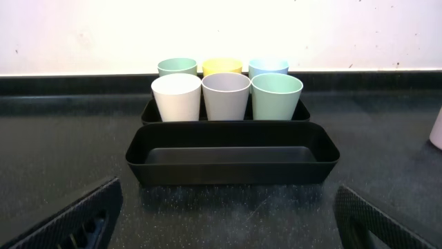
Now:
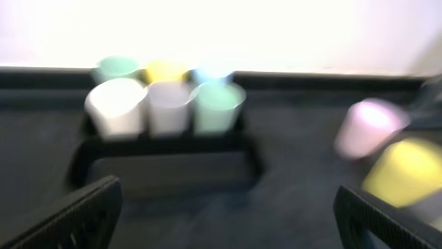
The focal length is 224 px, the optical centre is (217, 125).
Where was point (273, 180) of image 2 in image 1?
[348, 175]
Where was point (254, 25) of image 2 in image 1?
[311, 20]
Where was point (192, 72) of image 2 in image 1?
[248, 70]
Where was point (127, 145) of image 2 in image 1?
[183, 132]
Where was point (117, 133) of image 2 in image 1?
[175, 119]
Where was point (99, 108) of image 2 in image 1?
[159, 94]
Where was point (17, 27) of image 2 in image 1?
[98, 39]
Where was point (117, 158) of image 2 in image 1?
[173, 147]
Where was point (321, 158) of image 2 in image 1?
[409, 156]
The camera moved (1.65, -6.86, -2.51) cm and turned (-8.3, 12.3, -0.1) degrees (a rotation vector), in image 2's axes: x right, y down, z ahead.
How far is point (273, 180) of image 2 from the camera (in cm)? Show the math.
In image 1: (348, 175)
Lens distortion: small
Corrected for the turn = (348, 175) rotated by (8.3, -12.3, 0.1) degrees = (288, 139)
Shift in y = 139 - 180 = -41 px
Pixels from centre = 139 - 125 = 14 px
Depth = (focal length * move down - pixels from centre * move ahead) / shift = (224 * (-6.86) - 14 * (-2.51)) / (-41) = (-1536.64 - (-35.14)) / (-41) = -1501.5 / (-41) = 36.6 cm
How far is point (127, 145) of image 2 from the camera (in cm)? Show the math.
In image 1: (183, 132)
Lens distortion: small
Corrected for the turn = (183, 132) rotated by (8.3, -12.3, 0.1) degrees = (131, 99)
Shift in y = 99 - 145 = -46 px
Pixels from centre = 99 - 125 = -26 px
Depth = (focal length * move down - pixels from centre * move ahead) / shift = (224 * (-6.86) - (-26) * (-2.51)) / (-46) = (-1536.64 - 65.26) / (-46) = -1601.9 / (-46) = 34.8 cm
